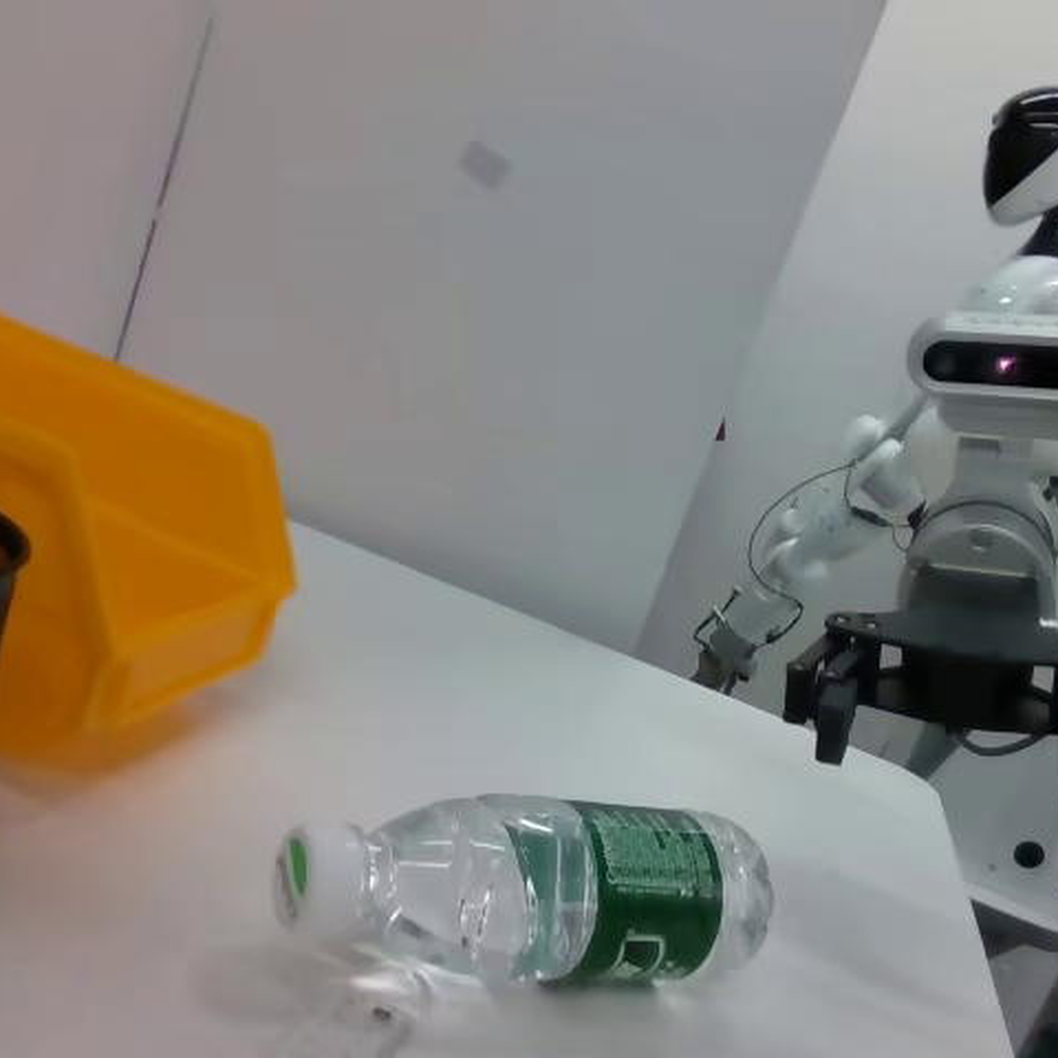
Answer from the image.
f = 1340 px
Wider than 13 cm? I mean the bottle. True or false? -> False.
Quick one: depth of the bottle? Answer in cm. Use a full sentence. -> The bottle has a depth from the camera of 43.5 cm.
what is distance of the orange bin to the camera
Answer in cm. Use a full sentence. -> Seen from the camera, the orange bin lies at a depth of 59.1 cm.
